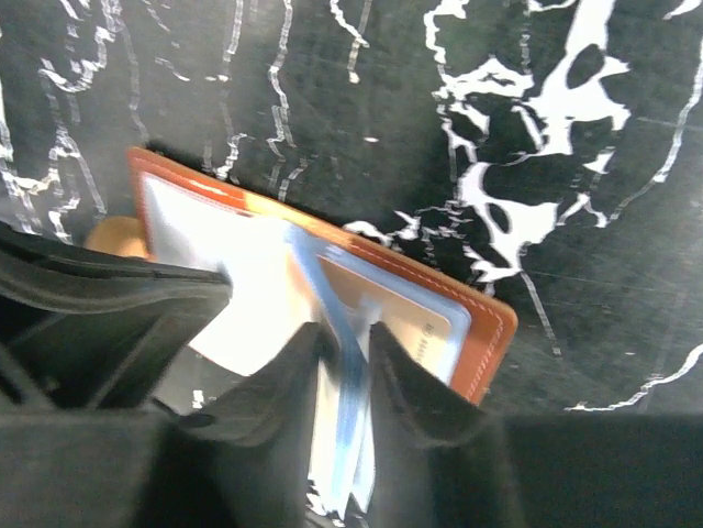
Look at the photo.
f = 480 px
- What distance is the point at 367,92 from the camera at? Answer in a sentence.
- That's 13.3 centimeters.
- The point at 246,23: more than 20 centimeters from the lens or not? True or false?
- false
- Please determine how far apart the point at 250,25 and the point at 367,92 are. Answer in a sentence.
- It's about 4.1 centimeters.
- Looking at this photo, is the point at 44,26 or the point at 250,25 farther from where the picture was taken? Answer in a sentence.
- The point at 44,26 lies farther out.
